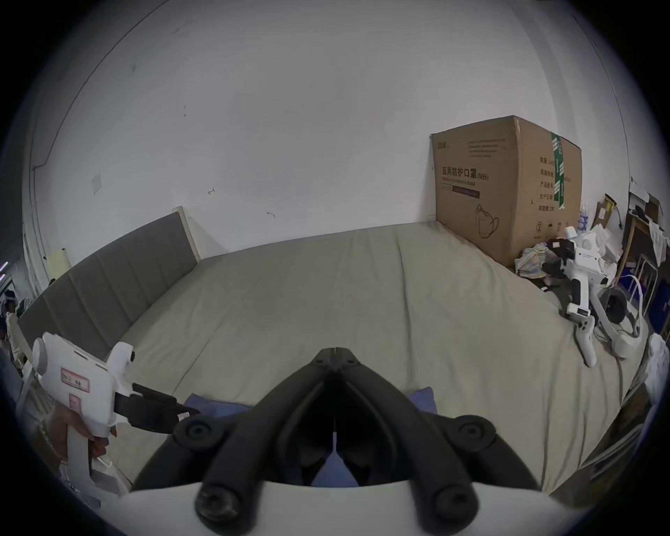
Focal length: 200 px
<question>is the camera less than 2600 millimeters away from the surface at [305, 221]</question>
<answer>yes</answer>
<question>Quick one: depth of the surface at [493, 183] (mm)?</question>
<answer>490 millimeters</answer>
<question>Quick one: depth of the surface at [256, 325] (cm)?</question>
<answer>46.7 centimeters</answer>
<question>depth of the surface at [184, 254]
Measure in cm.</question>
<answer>95.7 centimeters</answer>
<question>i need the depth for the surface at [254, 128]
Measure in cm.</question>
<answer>80.0 centimeters</answer>
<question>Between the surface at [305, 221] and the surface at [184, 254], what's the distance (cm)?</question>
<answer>75.8 centimeters</answer>
